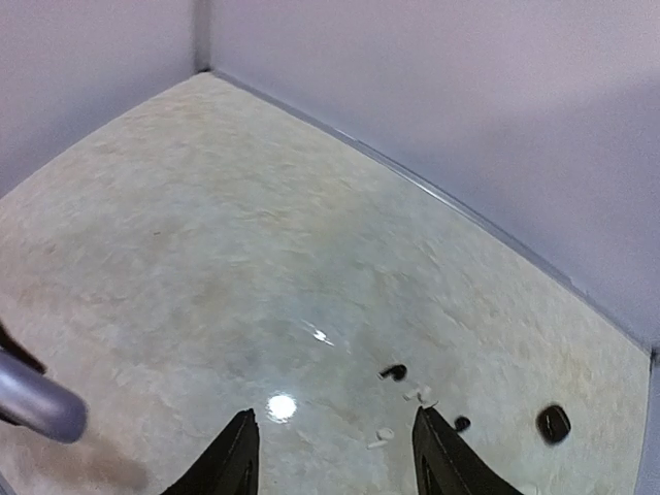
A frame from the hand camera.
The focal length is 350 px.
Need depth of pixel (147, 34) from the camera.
about 542 mm
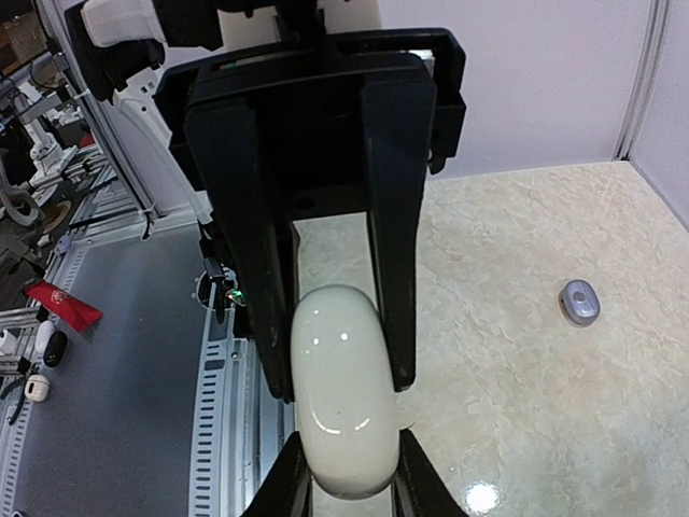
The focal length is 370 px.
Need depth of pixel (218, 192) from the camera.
about 86 mm
